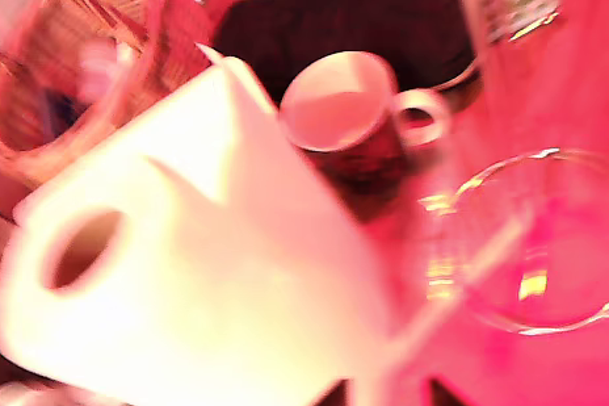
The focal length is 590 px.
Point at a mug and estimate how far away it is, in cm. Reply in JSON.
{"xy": [341, 108], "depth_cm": 43.3}
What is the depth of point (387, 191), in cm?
47.0
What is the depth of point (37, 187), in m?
0.476
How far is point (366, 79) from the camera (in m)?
0.425
